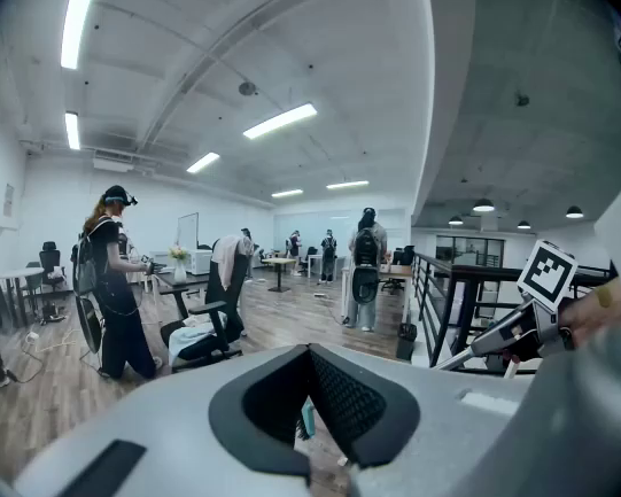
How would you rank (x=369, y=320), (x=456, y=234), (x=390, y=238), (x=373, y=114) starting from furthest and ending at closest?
1. (x=456, y=234)
2. (x=390, y=238)
3. (x=373, y=114)
4. (x=369, y=320)

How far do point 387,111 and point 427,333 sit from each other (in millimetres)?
3811

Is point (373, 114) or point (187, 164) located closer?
point (373, 114)

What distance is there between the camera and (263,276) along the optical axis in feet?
18.187

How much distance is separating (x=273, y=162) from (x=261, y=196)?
158.8 centimetres

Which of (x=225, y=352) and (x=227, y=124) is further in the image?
(x=227, y=124)

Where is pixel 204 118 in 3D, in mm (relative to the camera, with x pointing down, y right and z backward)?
(-2686, -2136, -2778)

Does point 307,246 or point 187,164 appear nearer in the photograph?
point 187,164

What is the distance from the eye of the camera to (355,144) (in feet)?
13.390

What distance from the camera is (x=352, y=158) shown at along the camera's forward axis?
15.820 feet

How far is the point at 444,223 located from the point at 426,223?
742 millimetres

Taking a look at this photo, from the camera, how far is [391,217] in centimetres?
517.7

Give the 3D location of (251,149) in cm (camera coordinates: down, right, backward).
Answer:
(-268.7, -156.7, -424.6)

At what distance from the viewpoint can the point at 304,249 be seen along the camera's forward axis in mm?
6252

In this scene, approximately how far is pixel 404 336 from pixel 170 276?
247.4 centimetres

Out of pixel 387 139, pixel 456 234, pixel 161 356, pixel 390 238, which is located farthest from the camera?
pixel 456 234

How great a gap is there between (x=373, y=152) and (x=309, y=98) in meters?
2.510

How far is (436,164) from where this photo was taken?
1774mm

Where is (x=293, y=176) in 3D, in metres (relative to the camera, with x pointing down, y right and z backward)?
(-2.508, -0.589, -5.775)

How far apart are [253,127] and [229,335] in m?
2.740

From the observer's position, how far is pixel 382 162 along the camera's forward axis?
4.541 meters

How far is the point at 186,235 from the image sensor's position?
3415mm

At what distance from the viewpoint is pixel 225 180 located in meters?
5.064
